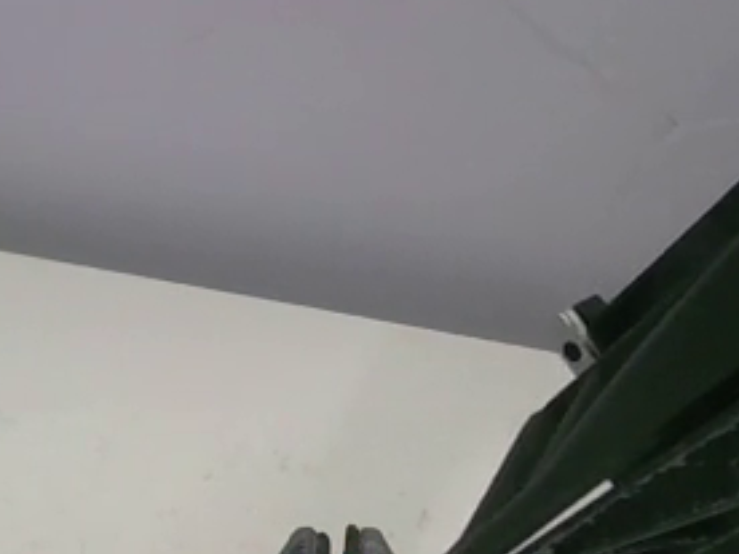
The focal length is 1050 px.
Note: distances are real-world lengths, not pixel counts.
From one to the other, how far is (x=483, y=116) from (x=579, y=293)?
15.6cm

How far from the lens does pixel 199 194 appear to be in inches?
33.67

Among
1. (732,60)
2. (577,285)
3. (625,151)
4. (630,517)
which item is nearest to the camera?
(630,517)

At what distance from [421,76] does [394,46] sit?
0.027 meters

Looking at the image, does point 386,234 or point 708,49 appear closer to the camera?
point 708,49

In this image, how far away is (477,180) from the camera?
791 mm

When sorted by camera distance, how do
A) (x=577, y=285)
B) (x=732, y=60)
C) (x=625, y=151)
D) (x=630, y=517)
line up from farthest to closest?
(x=577, y=285), (x=625, y=151), (x=732, y=60), (x=630, y=517)

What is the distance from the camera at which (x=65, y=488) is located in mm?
614

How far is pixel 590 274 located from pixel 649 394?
1.979ft

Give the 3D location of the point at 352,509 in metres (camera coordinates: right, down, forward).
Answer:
(-0.010, 0.138, 0.612)

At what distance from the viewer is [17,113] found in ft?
2.823

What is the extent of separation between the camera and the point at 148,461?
640mm

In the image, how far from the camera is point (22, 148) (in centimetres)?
87.7

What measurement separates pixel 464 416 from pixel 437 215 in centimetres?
18.0

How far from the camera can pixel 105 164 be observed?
0.864 metres

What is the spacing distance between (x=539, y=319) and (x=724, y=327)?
24.71 inches

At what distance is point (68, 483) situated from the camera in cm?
61.9

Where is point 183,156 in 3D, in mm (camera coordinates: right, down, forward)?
(-147, -92, 841)

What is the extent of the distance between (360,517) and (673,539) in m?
0.381

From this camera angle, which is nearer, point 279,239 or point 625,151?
point 625,151

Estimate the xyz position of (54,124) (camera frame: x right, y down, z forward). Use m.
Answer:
(-0.252, -0.120, 0.858)

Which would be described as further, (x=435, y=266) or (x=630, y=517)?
(x=435, y=266)

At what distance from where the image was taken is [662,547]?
247 millimetres
